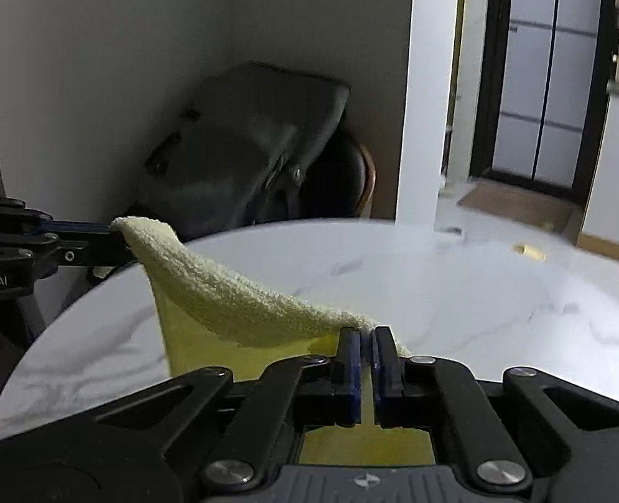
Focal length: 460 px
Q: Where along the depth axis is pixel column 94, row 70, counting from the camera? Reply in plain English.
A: Looking through the camera, pixel column 94, row 70 is about 80.2 cm away.
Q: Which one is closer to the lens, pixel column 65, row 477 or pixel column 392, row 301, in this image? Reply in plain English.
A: Out of pixel column 65, row 477 and pixel column 392, row 301, closest to the camera is pixel column 65, row 477.
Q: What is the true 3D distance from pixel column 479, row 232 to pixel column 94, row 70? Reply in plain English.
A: In the real scene, pixel column 479, row 232 and pixel column 94, row 70 are separated by 179.6 cm, point to point.
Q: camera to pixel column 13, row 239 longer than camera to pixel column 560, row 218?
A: no
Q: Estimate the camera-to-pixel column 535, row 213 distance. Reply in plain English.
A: Measured from the camera, pixel column 535, row 213 is 220.1 cm away.
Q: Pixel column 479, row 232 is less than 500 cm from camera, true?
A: yes
